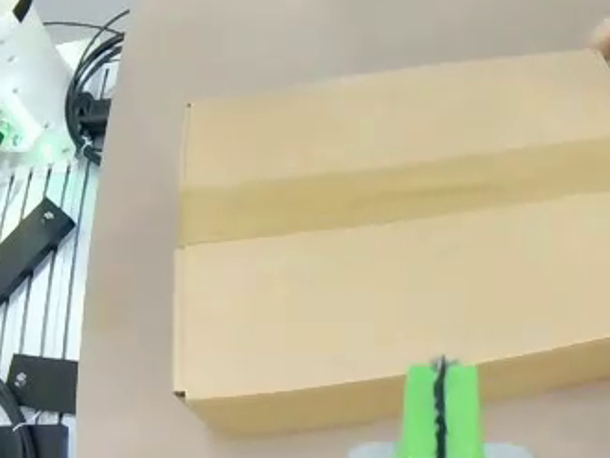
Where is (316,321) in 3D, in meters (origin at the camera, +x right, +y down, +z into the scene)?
(0.006, 0.058, 0.415)

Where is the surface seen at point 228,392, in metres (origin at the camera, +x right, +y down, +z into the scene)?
(-0.048, 0.099, 0.396)

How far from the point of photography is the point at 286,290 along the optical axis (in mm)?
429

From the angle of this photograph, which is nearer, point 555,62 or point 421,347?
point 421,347

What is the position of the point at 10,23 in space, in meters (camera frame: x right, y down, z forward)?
(-0.369, -0.246, 0.735)

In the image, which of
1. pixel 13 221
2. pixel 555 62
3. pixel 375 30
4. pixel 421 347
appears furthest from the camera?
pixel 13 221

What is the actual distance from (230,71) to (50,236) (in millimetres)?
303

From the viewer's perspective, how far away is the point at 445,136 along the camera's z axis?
1.573 ft

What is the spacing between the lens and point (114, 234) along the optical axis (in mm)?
601

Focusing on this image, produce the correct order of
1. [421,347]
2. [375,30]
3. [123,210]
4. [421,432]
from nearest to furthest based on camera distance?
1. [421,432]
2. [421,347]
3. [123,210]
4. [375,30]

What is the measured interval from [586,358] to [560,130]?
0.564 feet

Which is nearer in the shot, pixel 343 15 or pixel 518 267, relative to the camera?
pixel 518 267

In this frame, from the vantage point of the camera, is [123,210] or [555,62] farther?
[123,210]

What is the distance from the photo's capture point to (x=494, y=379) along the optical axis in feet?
1.37

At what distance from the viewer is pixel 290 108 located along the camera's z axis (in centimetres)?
51.4

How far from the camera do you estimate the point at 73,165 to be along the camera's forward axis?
33.18 inches

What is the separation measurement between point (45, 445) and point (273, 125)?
417 mm

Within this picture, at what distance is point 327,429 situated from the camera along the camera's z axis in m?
0.48

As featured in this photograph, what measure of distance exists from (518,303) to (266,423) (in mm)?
194

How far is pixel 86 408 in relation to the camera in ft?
1.68

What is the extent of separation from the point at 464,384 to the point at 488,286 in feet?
0.91

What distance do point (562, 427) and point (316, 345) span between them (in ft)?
0.66

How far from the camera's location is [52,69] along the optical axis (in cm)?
84.2
